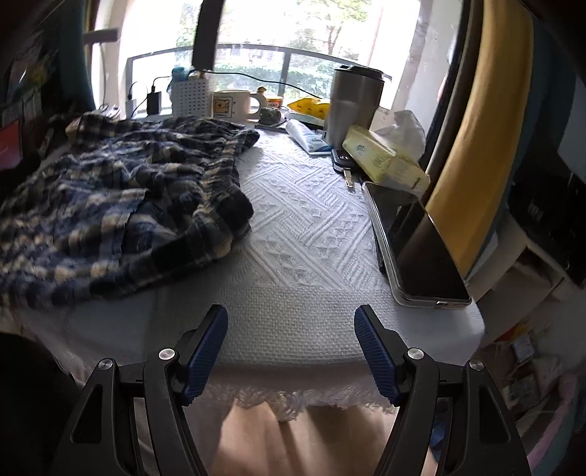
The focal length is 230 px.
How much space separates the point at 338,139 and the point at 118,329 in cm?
38.5

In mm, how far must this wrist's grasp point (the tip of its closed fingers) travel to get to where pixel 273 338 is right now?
19

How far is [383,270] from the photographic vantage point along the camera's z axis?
17.5 cm

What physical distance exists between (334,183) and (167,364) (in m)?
0.268

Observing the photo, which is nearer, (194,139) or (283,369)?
(283,369)

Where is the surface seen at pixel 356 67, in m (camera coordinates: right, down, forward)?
(0.101, -0.285, 0.253)

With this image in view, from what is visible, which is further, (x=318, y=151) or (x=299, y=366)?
(x=318, y=151)

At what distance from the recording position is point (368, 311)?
3.98 inches

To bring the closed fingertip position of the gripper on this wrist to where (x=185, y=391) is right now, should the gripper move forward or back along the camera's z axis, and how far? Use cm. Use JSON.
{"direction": "back", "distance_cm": 7.1}

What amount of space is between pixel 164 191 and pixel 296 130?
295 mm

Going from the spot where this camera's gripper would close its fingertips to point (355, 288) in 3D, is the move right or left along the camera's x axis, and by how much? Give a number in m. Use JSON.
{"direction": "right", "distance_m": 0.046}

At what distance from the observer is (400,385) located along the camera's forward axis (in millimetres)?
59

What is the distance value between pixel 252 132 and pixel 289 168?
9.7 cm

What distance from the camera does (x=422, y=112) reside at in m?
1.477

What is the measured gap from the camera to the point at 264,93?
446 mm

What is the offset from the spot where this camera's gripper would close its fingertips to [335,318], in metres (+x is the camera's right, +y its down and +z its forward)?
(0.028, 0.008, 0.012)

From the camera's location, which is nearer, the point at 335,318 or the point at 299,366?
the point at 299,366

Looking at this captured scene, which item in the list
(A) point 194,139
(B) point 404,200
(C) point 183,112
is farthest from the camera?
(C) point 183,112

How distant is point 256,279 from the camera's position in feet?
0.507

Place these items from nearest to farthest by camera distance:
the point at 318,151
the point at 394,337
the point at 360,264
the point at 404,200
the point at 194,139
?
the point at 394,337 → the point at 360,264 → the point at 404,200 → the point at 194,139 → the point at 318,151

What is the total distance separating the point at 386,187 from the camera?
24.9 cm

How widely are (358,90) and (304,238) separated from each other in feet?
0.881

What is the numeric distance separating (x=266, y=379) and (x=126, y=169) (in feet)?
0.880

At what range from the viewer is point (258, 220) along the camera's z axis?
201mm

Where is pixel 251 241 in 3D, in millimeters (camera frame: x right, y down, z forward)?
(-32, -8, 182)

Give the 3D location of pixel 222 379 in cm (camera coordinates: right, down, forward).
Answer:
(-4.0, 7.6, 11.3)

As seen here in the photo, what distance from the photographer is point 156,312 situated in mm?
122
